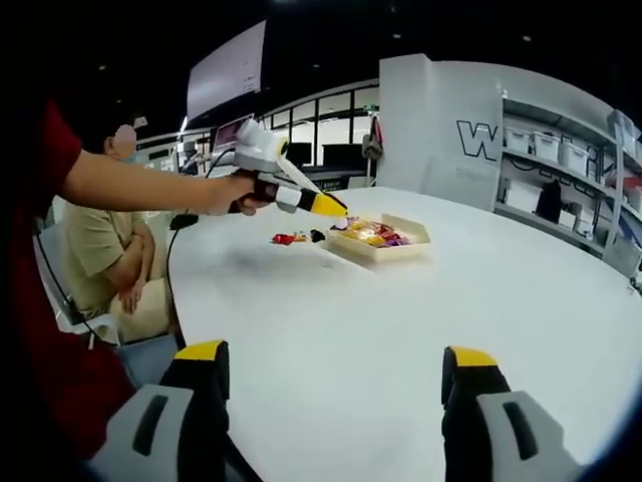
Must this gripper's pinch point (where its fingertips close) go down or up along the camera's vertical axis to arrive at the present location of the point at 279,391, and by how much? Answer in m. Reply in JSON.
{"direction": "down", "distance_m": 0.059}

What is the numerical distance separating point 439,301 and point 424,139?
8.753 ft

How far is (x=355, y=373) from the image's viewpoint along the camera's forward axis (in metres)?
0.17

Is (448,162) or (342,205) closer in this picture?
(342,205)

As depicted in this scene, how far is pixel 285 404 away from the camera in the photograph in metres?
0.13

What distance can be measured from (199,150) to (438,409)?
6268 millimetres

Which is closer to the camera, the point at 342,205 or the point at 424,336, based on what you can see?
the point at 424,336

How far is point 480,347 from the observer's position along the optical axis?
0.17 metres

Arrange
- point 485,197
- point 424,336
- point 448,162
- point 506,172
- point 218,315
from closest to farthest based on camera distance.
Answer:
point 424,336 → point 218,315 → point 485,197 → point 448,162 → point 506,172

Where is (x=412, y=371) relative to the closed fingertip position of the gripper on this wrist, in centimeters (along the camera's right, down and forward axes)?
(6.2, 5.3, 3.4)

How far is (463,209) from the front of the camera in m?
0.82

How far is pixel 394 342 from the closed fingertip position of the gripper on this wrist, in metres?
0.09

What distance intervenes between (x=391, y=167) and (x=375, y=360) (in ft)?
9.28

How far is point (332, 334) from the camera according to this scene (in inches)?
8.18

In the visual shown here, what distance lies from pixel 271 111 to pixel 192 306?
19.349ft

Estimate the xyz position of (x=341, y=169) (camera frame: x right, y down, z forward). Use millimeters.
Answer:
(131, -1122, 2720)

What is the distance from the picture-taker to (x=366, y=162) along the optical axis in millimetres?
2680

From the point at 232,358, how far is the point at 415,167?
2.79m

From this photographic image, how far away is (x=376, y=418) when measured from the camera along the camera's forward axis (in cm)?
12.2

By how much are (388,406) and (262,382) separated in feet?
0.35

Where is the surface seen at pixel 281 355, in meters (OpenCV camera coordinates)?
(-0.048, 0.098, 0.179)

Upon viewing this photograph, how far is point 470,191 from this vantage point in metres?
0.94

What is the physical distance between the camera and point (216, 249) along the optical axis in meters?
0.39

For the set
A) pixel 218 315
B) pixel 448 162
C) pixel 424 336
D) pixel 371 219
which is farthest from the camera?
pixel 448 162

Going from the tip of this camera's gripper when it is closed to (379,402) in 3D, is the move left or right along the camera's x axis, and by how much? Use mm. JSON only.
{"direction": "right", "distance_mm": 27}

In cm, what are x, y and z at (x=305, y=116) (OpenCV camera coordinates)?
(-59.3, -303.3, 404.5)
